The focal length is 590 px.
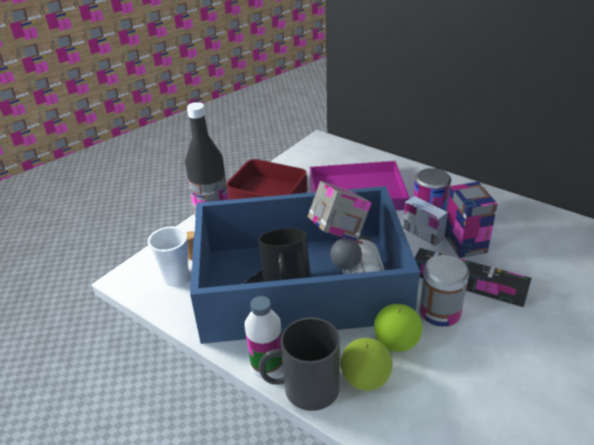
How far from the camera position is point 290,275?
105.4 cm

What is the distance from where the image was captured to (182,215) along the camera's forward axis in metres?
2.81

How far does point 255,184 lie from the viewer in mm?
1413

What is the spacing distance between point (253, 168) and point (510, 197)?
605 millimetres

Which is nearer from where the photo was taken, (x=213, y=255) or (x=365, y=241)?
(x=365, y=241)

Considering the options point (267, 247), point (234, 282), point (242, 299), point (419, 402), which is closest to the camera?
point (419, 402)

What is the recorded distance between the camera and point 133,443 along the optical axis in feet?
6.07

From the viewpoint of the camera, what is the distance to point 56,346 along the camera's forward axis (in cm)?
218.7

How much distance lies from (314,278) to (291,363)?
0.17m

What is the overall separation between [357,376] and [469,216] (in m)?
0.41

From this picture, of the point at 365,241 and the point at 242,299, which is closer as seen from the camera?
the point at 242,299

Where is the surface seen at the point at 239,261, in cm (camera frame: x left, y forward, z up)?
(11.6, 119.0, -8.0)

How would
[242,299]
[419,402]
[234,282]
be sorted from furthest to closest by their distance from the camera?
[234,282] > [242,299] > [419,402]

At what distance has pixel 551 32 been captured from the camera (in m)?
1.18

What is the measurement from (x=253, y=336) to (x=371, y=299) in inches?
8.74

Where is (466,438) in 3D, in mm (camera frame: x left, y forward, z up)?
(-248, 858, -317)

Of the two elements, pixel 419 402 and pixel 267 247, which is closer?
pixel 419 402

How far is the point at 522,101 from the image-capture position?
1.29m

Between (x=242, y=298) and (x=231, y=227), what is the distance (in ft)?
0.82

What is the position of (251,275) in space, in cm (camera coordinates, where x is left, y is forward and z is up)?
(9.1, 115.5, -10.5)

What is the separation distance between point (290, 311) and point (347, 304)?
97 mm

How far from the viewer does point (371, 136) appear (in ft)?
5.26

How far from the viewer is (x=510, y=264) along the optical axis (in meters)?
1.15
